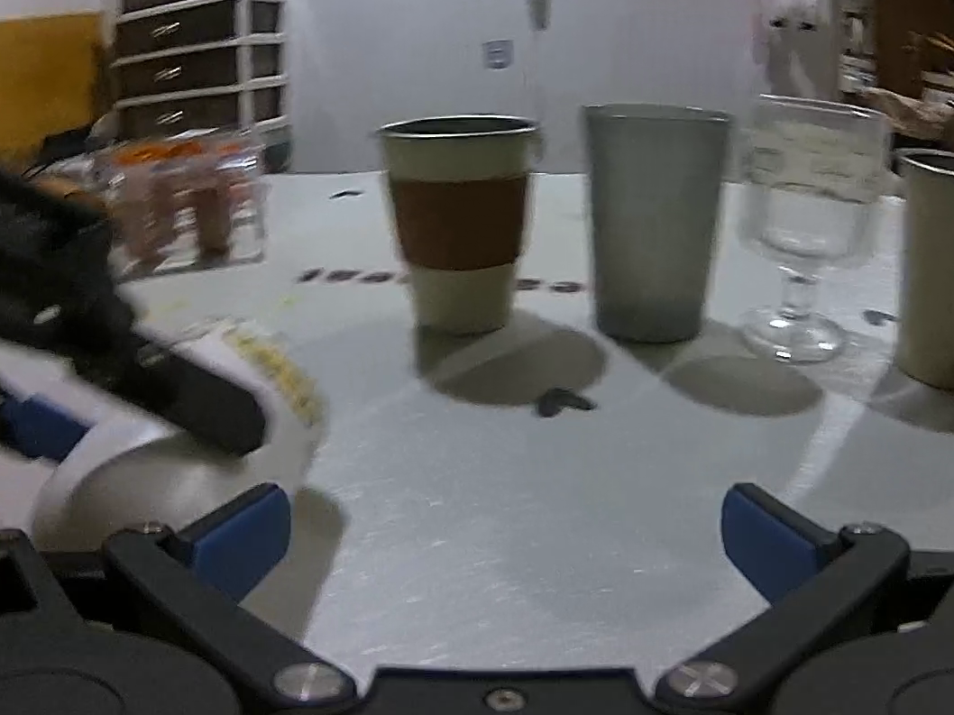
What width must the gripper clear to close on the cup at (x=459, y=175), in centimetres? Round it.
6 cm.
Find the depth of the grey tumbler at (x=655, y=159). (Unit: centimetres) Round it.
29 cm.
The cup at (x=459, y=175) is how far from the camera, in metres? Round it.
0.30 m.
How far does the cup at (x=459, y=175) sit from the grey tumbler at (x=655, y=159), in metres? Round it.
0.09 m.
